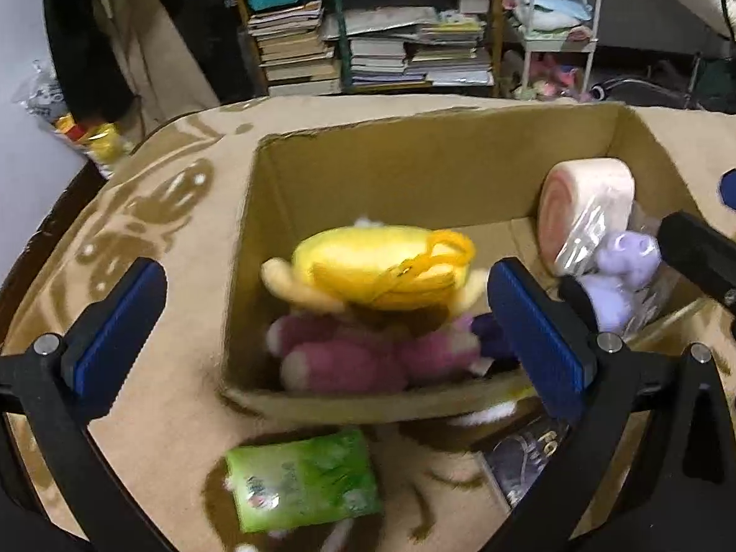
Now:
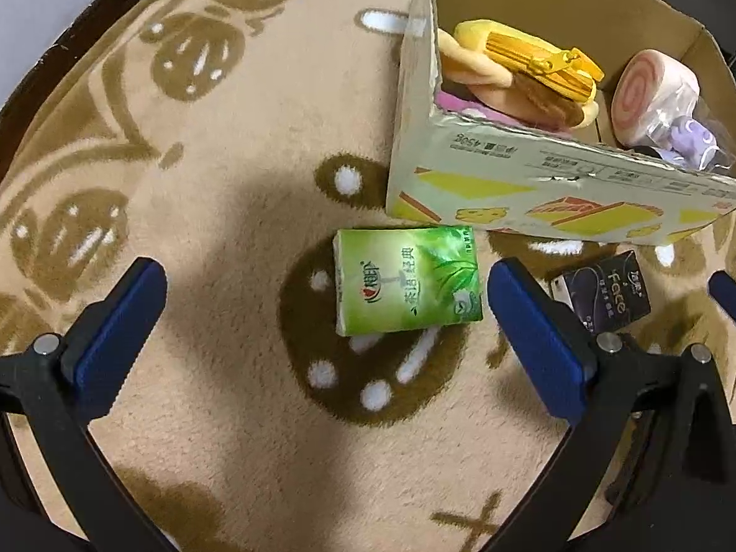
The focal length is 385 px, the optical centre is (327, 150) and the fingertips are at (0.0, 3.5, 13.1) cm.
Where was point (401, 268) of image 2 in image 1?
[284, 479]
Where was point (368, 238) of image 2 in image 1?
[251, 457]
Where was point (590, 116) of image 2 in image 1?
[471, 294]
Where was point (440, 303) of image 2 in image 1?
[331, 504]
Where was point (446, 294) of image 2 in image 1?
[335, 496]
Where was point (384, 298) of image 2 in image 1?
[273, 504]
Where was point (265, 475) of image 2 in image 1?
out of view
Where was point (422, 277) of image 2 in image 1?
[306, 485]
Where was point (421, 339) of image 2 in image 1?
[335, 528]
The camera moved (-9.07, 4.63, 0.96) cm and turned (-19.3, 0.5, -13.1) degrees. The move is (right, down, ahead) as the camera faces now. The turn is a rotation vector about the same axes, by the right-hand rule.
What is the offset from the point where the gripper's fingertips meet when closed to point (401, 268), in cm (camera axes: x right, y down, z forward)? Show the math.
Same point in image 1: (284, 479)
Lens distortion: too large to triangulate
Estimated depth ≈ 17.8 cm
Right of the camera ≈ 3.6 cm
Down from the camera ≈ 5.7 cm
From the fingertips = (right, down, depth) - fingertips = (3.6, 5.7, 17.8) - (0.0, 3.5, 13.1) = (3.6, 2.2, 4.7) cm
Would the fingertips close on that exact spot? no
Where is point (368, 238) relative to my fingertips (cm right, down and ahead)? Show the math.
Same point in image 1: (251, 457)
Lens distortion: too large to triangulate
Estimated depth ≈ 18.4 cm
Right of the camera = (x - centre x) · depth / focal length = (368 - 327) · 18.4 / 385 = 2.0 cm
Down from the camera = (y - centre y) · depth / focal length = (238 - 150) · 18.4 / 385 = 4.2 cm
From the fingertips = (right, down, depth) - fingertips = (2.0, 4.2, 18.4) - (0.0, 3.5, 13.1) = (2.0, 0.7, 5.3) cm
Would the fingertips close on that exact spot? no
